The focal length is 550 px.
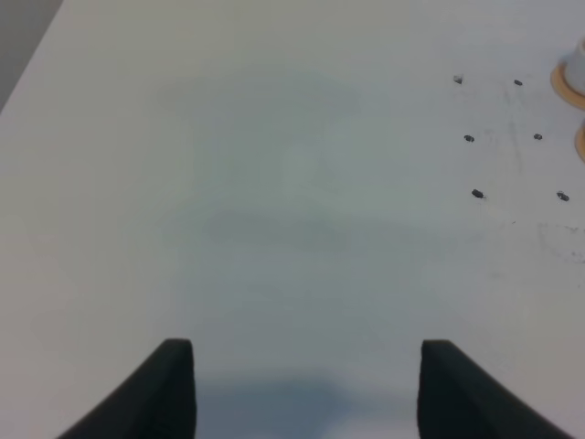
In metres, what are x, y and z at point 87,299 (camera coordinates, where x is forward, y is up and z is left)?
(0.316, -0.043, 0.119)

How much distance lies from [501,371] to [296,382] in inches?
4.42

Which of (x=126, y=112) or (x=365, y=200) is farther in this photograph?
(x=126, y=112)

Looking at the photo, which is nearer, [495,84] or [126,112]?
[126,112]

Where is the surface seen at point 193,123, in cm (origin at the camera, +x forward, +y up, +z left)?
(41.2, 7.3, 7.7)

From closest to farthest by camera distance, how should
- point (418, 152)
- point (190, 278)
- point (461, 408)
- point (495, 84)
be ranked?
1. point (461, 408)
2. point (190, 278)
3. point (418, 152)
4. point (495, 84)

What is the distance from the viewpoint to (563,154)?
0.417m

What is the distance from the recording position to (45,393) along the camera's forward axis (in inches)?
11.11

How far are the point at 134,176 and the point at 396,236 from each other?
7.05 inches

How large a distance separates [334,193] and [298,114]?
0.082 m

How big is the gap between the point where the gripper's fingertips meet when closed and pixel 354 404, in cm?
17.9

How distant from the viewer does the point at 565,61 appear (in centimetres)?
47.8

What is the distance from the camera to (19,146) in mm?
385

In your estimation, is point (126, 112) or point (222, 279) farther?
point (126, 112)

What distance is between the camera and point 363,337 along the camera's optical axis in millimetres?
313

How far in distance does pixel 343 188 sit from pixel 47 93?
0.770 ft

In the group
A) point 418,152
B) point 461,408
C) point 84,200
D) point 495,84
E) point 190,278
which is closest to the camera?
point 461,408

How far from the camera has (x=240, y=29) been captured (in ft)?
1.602

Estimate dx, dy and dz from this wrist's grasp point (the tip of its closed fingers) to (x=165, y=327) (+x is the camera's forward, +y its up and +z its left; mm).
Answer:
(185, -28, 76)

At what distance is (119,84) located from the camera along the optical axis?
433 mm

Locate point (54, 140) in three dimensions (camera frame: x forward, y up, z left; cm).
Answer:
(39.1, 5.8, 17.0)

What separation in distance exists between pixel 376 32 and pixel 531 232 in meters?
0.236

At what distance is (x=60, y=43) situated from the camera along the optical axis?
46.0cm

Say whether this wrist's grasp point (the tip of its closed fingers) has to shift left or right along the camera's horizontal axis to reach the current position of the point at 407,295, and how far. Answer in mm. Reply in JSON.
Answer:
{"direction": "right", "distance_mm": 62}

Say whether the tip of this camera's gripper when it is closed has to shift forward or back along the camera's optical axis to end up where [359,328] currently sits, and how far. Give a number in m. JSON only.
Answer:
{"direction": "forward", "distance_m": 0.193}

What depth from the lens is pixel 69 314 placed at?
1.017ft

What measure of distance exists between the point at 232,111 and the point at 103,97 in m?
0.097
